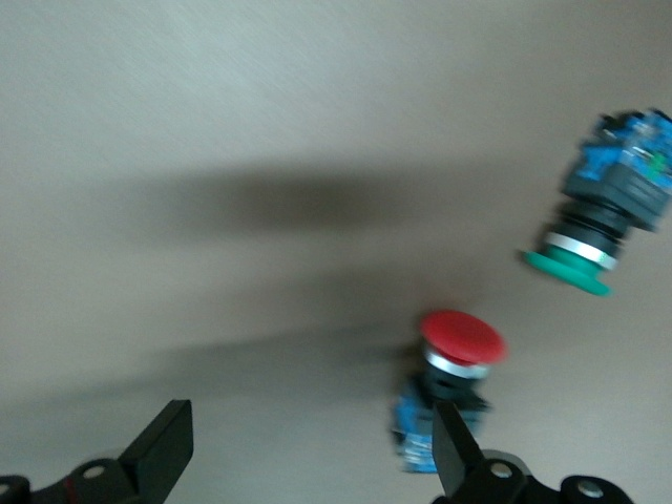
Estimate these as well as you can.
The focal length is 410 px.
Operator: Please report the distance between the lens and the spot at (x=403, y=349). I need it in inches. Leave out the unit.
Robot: 8.3
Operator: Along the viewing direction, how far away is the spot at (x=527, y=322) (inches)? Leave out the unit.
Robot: 8.6
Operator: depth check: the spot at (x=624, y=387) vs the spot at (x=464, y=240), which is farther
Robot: spot at (x=624, y=387)
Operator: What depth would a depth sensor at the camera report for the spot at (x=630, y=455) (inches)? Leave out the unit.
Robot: 10.3
